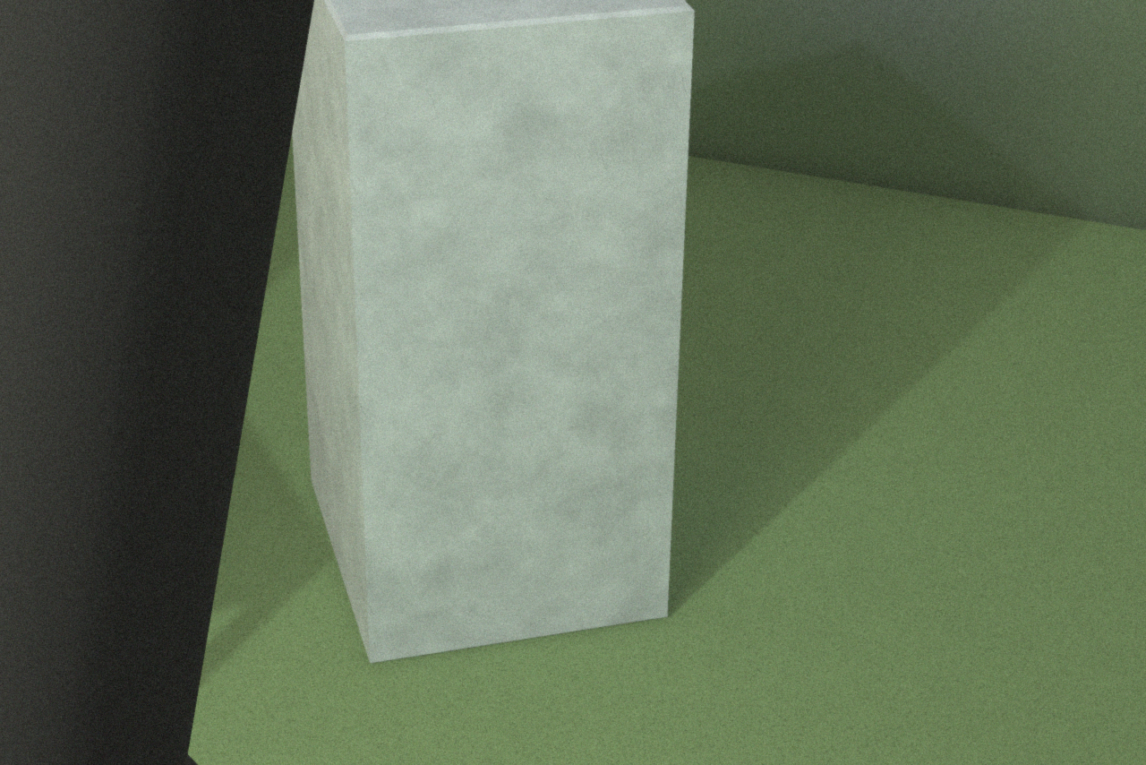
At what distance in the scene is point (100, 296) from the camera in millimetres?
382

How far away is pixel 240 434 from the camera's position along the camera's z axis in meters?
0.43

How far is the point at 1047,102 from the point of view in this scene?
9.996ft

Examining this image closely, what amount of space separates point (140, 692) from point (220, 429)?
0.06 meters

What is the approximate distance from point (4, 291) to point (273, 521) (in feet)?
6.74

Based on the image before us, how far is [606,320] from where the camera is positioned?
2.07 metres

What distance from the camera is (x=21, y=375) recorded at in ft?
1.29

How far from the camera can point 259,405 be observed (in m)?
2.64

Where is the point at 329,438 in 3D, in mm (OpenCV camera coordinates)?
(-256, 59, 2288)

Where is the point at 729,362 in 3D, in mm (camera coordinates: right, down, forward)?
(196, -25, 2743)

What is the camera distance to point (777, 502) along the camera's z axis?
2.47 meters

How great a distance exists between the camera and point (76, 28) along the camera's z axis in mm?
356

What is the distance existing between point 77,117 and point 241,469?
2173 mm

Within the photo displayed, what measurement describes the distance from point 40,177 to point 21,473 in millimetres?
61

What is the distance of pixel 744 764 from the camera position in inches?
81.76

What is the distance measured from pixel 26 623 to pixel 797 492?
2.10 metres

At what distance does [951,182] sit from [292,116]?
9.305 feet

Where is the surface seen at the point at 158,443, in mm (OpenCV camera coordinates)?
(-77, 11, 403)
